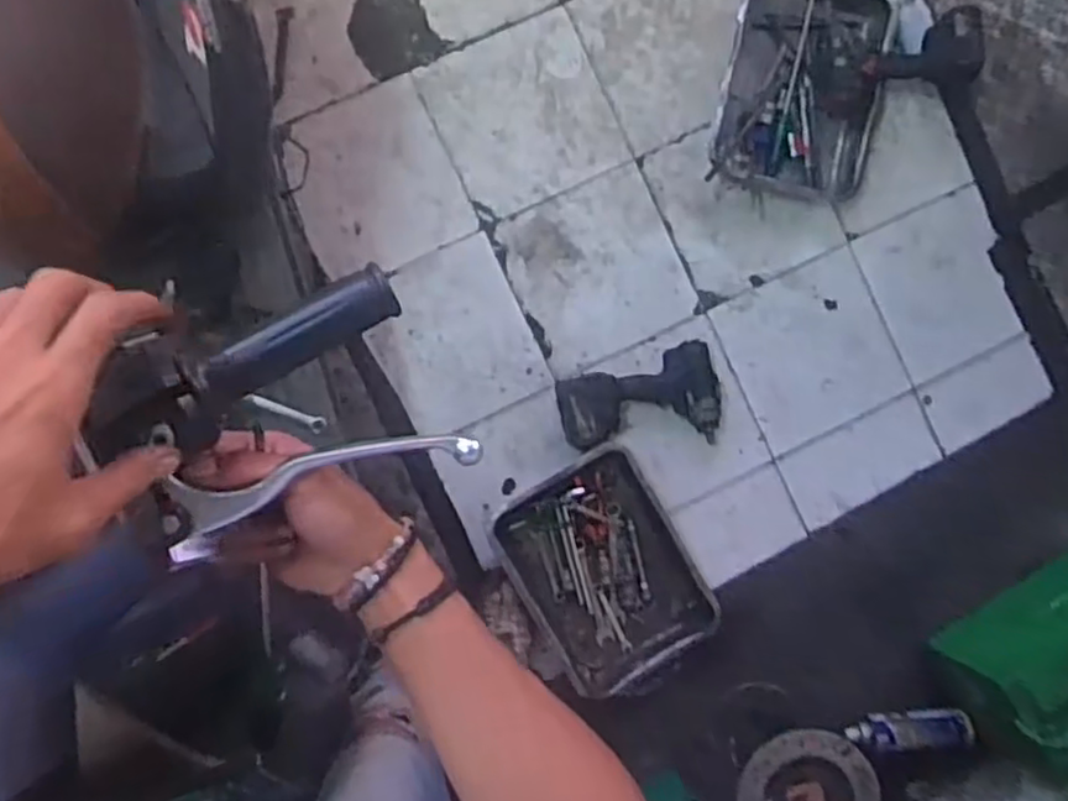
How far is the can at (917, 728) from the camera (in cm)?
155.8
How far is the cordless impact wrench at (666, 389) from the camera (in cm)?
148.9
